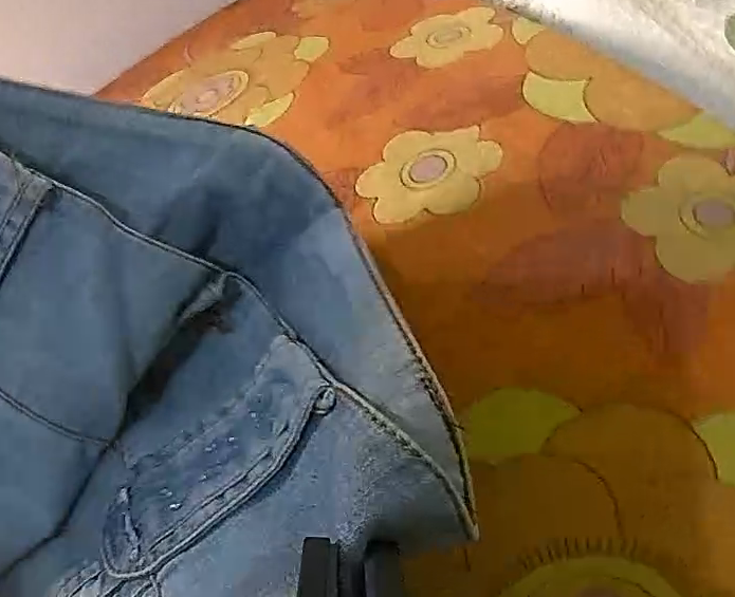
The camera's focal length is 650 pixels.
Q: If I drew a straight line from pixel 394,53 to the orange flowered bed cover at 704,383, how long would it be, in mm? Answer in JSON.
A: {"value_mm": 261}
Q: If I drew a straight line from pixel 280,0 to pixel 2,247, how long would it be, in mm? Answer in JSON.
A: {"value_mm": 386}
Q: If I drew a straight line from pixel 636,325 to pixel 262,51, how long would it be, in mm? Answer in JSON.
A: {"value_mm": 337}
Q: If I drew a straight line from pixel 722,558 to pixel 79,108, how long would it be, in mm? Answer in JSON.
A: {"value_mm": 235}
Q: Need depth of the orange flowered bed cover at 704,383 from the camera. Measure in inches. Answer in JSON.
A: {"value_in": 6.9}
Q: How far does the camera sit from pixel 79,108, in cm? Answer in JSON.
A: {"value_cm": 19.5}
